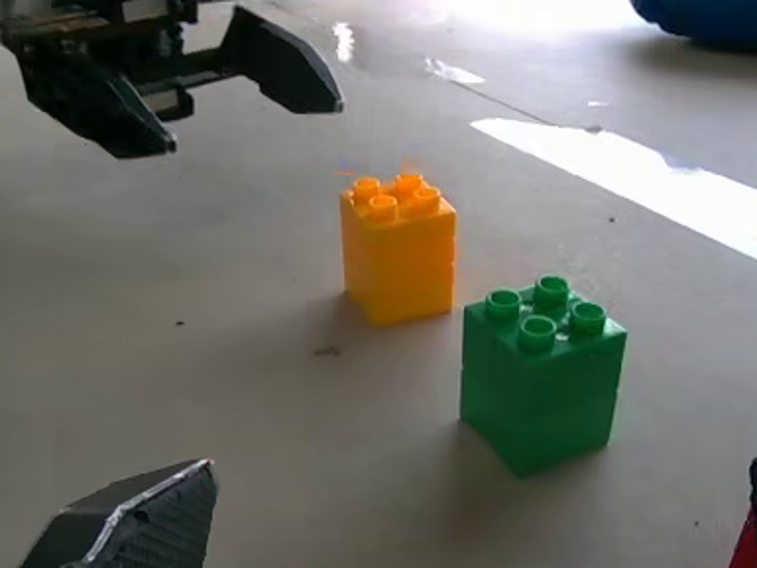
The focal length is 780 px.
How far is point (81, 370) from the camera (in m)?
0.23
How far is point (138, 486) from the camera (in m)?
0.09
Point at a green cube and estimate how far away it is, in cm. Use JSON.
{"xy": [543, 350], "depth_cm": 18.7}
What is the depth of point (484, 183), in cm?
34.8
